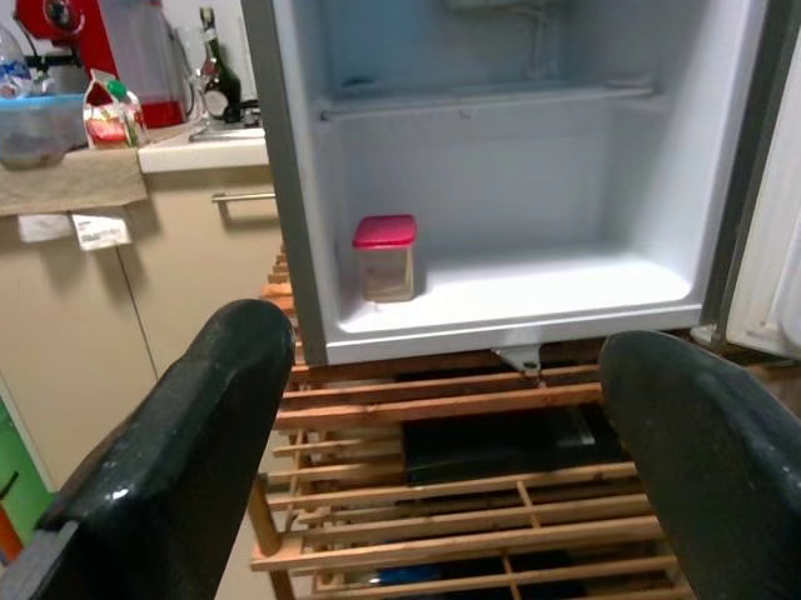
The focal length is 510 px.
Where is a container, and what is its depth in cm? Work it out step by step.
Position in the image: (384, 255)
Edges: (358, 258), (413, 258)
Size in the image = 413 - 358 = 55 px
True size ≈ 5.4 cm
Depth = focal length × true size / size in the image = 510 × 5.4 / 55 = 50.1 cm
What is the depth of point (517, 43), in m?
0.678
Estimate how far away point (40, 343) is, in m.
0.906
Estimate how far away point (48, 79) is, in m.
0.884
